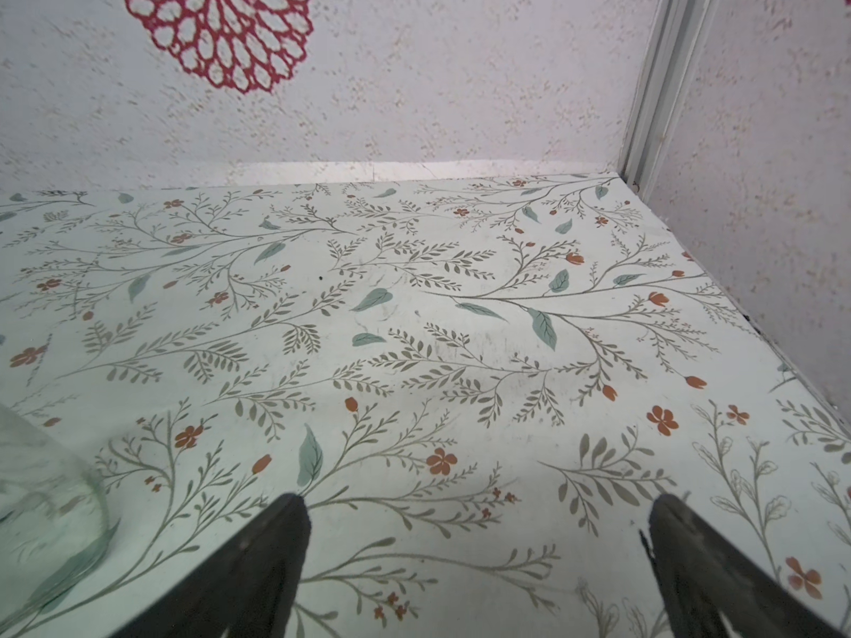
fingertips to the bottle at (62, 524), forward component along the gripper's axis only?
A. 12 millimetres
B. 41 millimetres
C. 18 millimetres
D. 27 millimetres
B. 41 millimetres

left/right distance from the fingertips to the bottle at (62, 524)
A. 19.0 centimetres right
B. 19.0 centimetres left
B. 19.0 centimetres left

